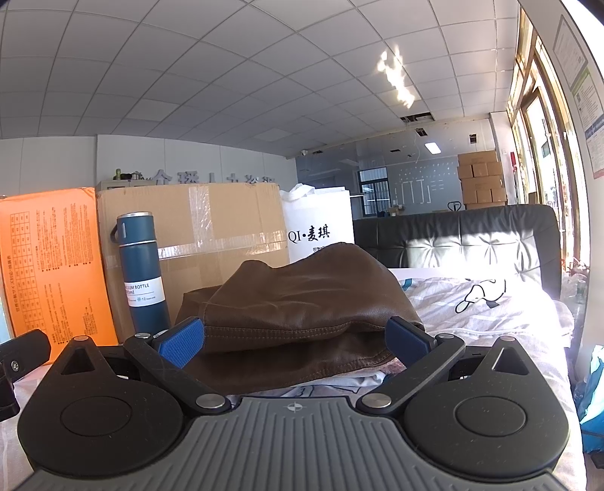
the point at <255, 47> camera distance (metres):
2.13
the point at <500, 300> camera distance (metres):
0.31
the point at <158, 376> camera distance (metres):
0.07
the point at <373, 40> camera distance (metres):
2.09
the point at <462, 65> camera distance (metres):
2.33
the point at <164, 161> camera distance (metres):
3.97
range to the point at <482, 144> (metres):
4.34
